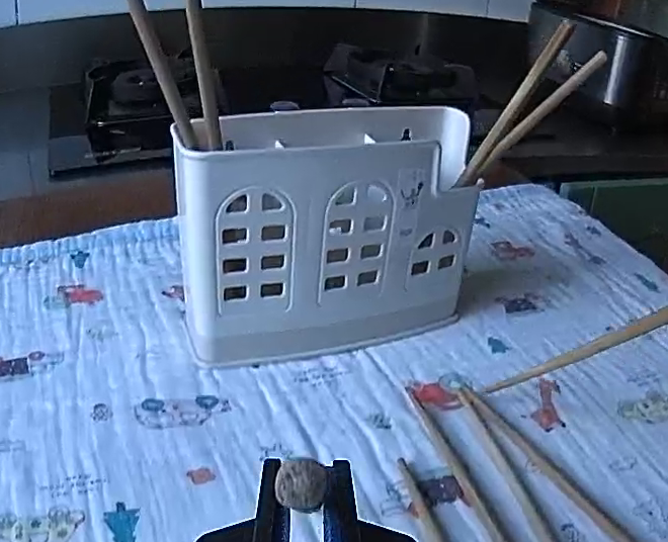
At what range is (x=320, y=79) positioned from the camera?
1.100 metres

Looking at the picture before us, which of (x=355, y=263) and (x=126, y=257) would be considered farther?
(x=126, y=257)

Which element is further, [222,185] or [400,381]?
[400,381]

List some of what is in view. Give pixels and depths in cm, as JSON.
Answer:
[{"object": "white holder", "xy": [328, 236], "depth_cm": 36.3}]

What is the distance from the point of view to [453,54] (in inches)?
51.46

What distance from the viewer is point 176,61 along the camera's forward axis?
935 mm

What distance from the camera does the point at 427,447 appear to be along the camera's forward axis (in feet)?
1.098

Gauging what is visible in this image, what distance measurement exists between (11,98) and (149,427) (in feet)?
2.790

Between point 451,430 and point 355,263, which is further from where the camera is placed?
point 355,263

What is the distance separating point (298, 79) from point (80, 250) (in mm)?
693

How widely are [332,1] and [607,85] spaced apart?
0.555 metres

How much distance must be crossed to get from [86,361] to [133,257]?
0.437 ft

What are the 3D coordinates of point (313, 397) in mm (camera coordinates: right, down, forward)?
(-12, 76, 370)

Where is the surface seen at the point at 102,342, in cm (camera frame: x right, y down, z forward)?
(-15.5, 4.6, 39.8)

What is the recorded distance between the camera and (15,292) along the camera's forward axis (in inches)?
17.21

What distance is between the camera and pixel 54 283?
45.3 centimetres

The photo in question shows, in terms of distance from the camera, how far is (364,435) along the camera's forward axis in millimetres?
340

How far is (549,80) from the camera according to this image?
3.633 ft
